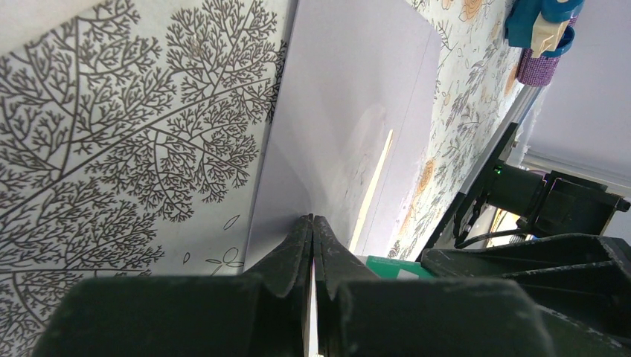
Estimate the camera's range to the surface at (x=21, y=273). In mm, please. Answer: 73 mm
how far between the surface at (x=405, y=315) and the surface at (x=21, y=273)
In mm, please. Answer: 88 mm
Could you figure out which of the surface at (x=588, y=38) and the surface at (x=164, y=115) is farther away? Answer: The surface at (x=588, y=38)
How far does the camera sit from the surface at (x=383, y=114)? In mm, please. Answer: 175 mm
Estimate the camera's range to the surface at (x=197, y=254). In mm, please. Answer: 111 mm
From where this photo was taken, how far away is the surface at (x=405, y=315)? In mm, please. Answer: 31 mm
